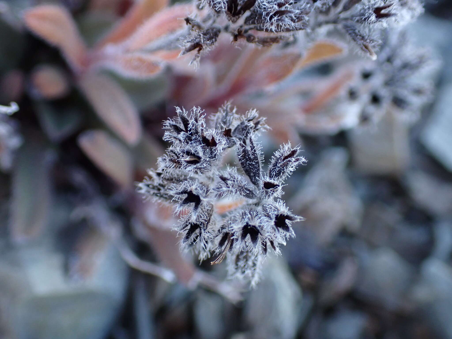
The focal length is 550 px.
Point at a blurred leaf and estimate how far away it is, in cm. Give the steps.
Location: (31, 191)
Endpoints: (24, 242), (35, 138)
Span in pixels = sqrt((35 - 24)^2 + (242 - 138)^2) = 105 px
True span: about 1.5 cm
Distance = focal length * true span / span in pixels = 550 * 1.5 / 105 = 7.9 cm
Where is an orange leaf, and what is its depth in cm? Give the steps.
Location: (112, 106)
Endpoints: (86, 74), (138, 140)
Span in pixels = sqrt((138 - 86)^2 + (140 - 74)^2) = 84 px
True span: about 1.1 cm
Distance = focal length * true span / span in pixels = 550 * 1.1 / 84 = 7.2 cm
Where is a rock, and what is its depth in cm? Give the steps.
Location: (328, 198)
Endpoints: (326, 243), (330, 148)
Span in pixels = sqrt((330 - 326)^2 + (243 - 148)^2) = 95 px
True span: about 1.8 cm
Distance = focal length * true span / span in pixels = 550 * 1.8 / 95 = 10.4 cm
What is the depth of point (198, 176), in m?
0.052
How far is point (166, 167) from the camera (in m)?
0.051
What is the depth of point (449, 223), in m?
0.105
